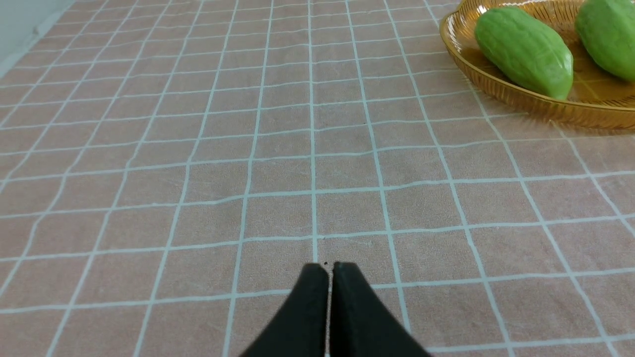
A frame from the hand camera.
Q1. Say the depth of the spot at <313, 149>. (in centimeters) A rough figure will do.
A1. about 35 centimeters

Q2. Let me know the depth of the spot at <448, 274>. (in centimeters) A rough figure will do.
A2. about 26 centimeters

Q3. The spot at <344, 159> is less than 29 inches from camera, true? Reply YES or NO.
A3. YES

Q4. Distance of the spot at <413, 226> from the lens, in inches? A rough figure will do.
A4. about 11 inches

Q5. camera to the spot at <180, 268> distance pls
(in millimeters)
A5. about 276 millimeters

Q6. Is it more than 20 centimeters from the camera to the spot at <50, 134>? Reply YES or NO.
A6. YES

